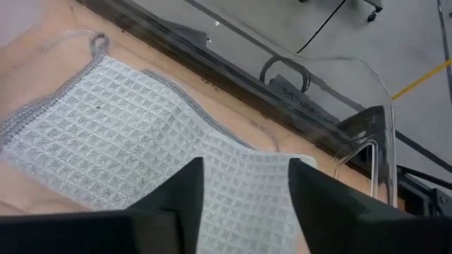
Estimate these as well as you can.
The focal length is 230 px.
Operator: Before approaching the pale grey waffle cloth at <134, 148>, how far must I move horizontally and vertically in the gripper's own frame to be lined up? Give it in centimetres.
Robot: 8.5 centimetres to the left, then 2.3 centimetres down
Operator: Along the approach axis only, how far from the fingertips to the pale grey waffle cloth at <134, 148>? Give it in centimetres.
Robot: about 7.0 centimetres
